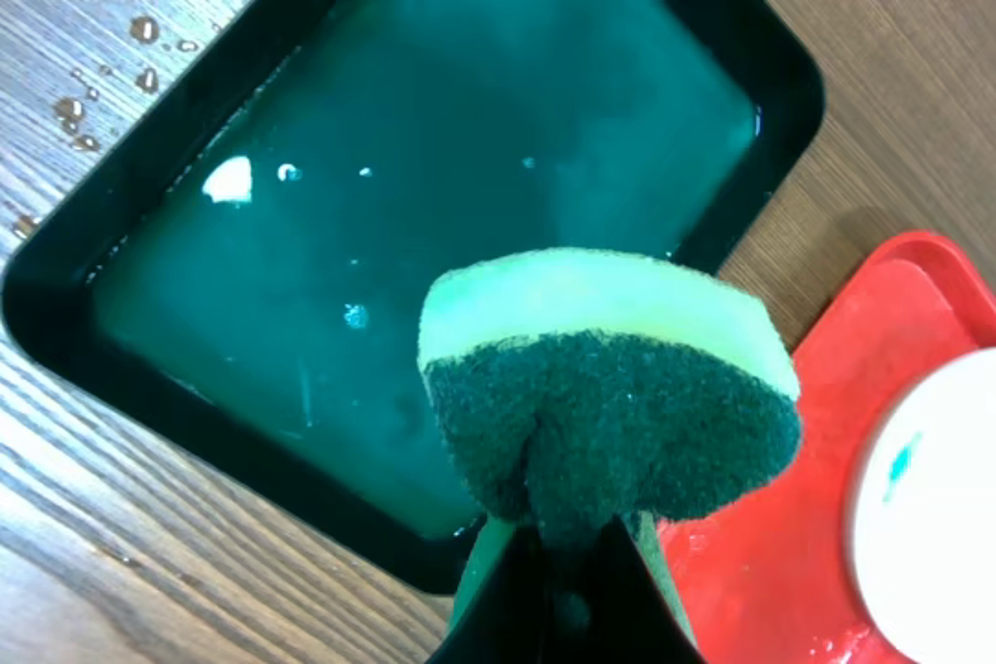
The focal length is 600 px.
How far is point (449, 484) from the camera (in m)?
0.26
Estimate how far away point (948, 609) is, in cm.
35.0
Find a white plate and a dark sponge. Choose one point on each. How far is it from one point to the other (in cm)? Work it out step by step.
White plate: at (987, 497), depth ≈ 35.2 cm
Dark sponge: at (602, 425), depth ≈ 7.3 cm
Gap across the image ≈ 25.6 cm
Depth gap = 35.2 - 7.3 = 27.9 cm
Straight-line distance = √(gap across the image² + depth gap²) = √(25.6² + 27.9²) = 37.9 cm
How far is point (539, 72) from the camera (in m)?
0.26
